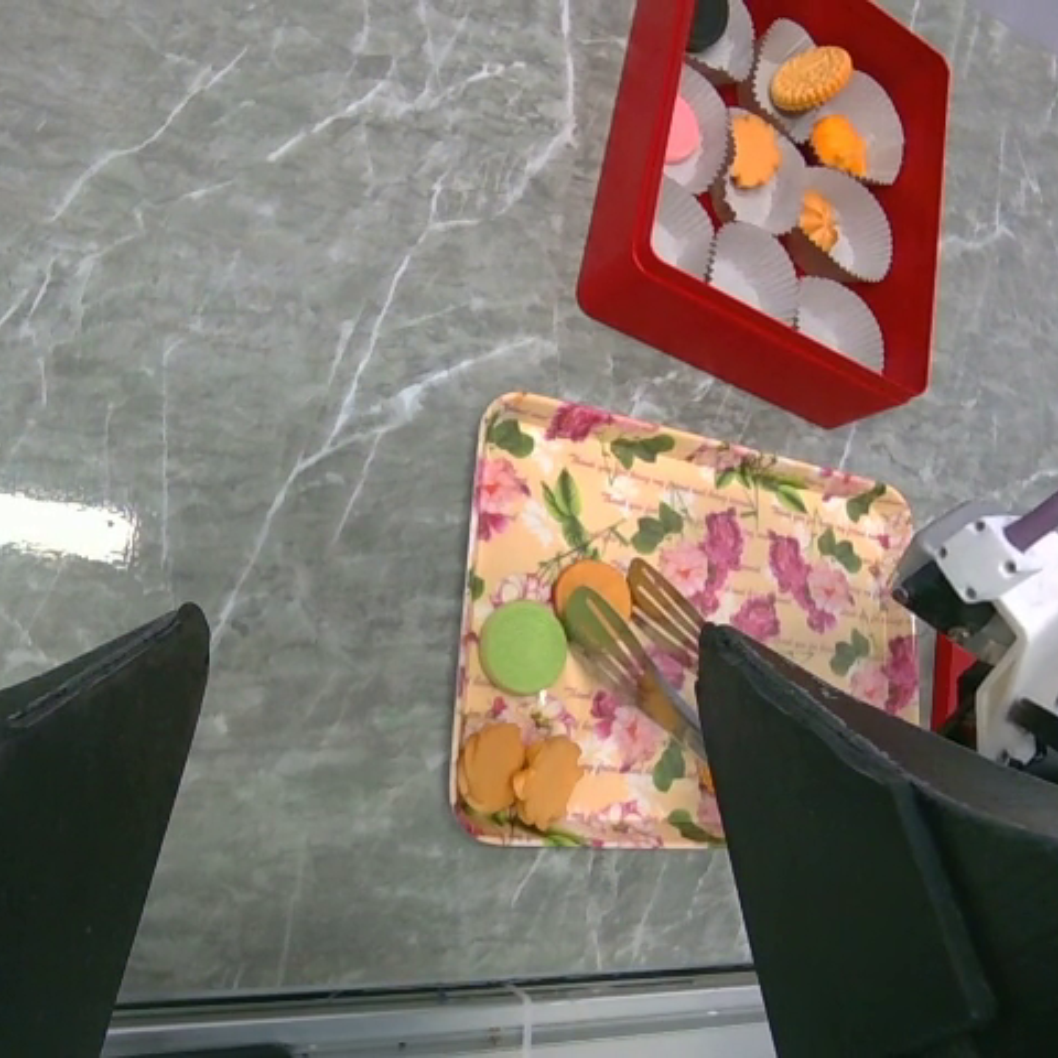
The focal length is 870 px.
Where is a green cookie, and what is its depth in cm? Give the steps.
Position in the image: (523, 638)
Edge pixels: (522, 600), (522, 693)
Apparent size = 693 − 600 = 93 px
Real size ≈ 4.4 cm
Depth = focal length × real size / apparent size = 870 × 4.4 / 93 = 41.2 cm
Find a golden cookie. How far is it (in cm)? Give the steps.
Position in the image: (812, 76)
Edge pixels: (772, 95), (849, 62)
Apparent size = √((849 − 772)² + (95 − 62)²) = 84 px
Real size ≈ 4.9 cm
Depth = focal length × real size / apparent size = 870 × 4.9 / 84 = 50.8 cm
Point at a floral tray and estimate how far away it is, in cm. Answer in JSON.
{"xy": [783, 549], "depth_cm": 49.7}
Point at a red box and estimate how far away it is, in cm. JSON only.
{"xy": [631, 292], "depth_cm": 43.7}
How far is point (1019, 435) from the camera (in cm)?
62.0
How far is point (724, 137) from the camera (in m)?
0.50
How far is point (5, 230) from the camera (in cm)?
35.1
